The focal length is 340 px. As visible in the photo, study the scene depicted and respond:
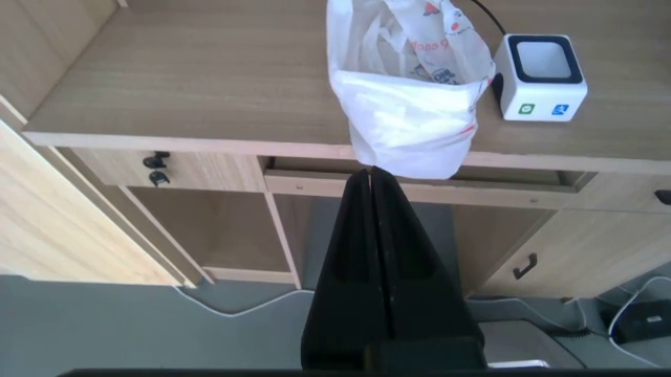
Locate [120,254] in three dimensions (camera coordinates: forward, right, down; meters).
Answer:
(0.828, -0.503, 0.141)

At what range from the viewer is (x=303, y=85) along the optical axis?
53.3 centimetres

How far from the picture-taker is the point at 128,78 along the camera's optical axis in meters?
0.545

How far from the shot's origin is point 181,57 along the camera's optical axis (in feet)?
1.885

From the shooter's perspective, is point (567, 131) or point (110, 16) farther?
point (110, 16)

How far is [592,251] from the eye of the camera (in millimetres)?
714

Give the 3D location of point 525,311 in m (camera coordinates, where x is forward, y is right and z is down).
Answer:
(1.021, 0.569, 0.340)

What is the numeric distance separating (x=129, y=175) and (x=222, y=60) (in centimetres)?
24.6

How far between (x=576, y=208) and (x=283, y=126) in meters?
0.500

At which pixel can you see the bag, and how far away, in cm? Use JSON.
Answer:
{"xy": [412, 100], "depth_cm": 37.3}

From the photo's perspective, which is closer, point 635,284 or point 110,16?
point 110,16

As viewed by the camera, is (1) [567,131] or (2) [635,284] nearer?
(1) [567,131]

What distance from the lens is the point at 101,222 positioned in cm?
69.9

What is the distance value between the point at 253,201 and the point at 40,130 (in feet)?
2.137

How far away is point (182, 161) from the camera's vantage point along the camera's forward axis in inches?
21.15

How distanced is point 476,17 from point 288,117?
1.413 feet

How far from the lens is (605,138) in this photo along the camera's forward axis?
474 millimetres

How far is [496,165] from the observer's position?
1.557 feet
